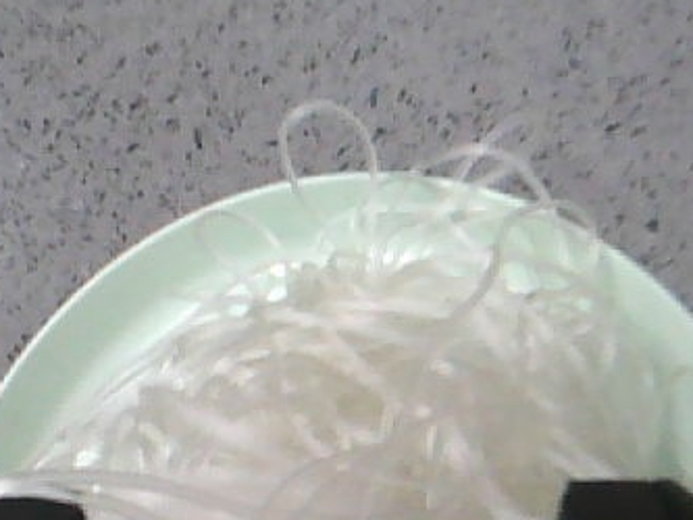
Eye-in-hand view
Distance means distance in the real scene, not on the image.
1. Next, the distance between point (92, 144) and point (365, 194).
Around 9.1 cm.
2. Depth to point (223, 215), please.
Looks like 25.3 cm.
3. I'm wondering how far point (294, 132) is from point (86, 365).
approx 8.4 cm
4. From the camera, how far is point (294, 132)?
Point (294, 132) sits about 28.0 cm away.
